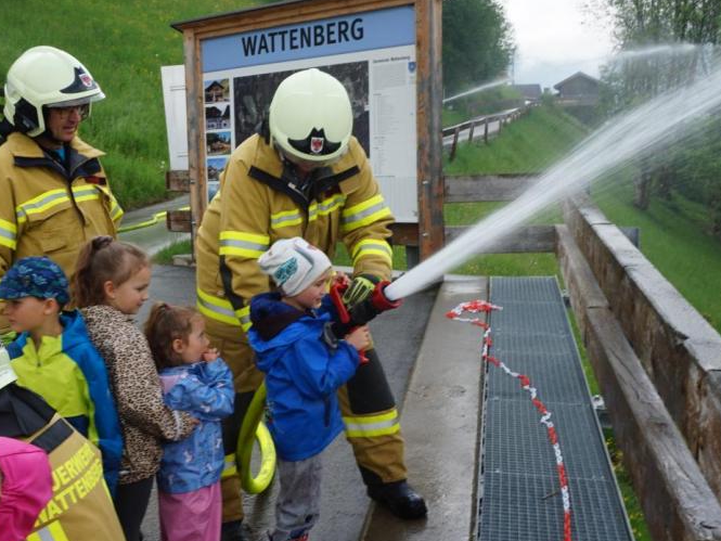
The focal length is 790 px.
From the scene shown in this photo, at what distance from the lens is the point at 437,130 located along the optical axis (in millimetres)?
7981

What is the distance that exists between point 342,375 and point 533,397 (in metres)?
2.23

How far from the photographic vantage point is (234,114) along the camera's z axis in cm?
897

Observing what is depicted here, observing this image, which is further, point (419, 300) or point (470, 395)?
point (419, 300)

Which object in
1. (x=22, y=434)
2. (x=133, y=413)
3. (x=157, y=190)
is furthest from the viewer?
(x=157, y=190)

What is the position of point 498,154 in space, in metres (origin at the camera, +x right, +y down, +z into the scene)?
(5.86, -4.95, 34.42)

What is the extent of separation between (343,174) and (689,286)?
27571 millimetres

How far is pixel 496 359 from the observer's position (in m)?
5.67

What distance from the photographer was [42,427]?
223 centimetres

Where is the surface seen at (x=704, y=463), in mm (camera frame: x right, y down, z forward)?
(1046, 590, 2475)

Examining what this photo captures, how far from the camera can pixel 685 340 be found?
9.25ft

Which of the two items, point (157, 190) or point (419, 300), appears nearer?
point (419, 300)

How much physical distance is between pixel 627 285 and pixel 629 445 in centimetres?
97

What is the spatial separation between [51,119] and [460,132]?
104 feet

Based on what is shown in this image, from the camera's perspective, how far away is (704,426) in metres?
2.48

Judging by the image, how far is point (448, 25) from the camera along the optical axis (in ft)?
155

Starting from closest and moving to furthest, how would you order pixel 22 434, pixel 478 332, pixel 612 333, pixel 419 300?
1. pixel 22 434
2. pixel 612 333
3. pixel 478 332
4. pixel 419 300

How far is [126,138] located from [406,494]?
16.2m

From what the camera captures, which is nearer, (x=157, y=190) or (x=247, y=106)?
(x=247, y=106)

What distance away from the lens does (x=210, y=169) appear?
30.4 feet

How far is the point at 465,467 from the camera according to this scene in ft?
13.9

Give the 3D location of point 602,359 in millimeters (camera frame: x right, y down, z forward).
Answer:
(1329, 492, 4450)

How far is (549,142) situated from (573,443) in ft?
153
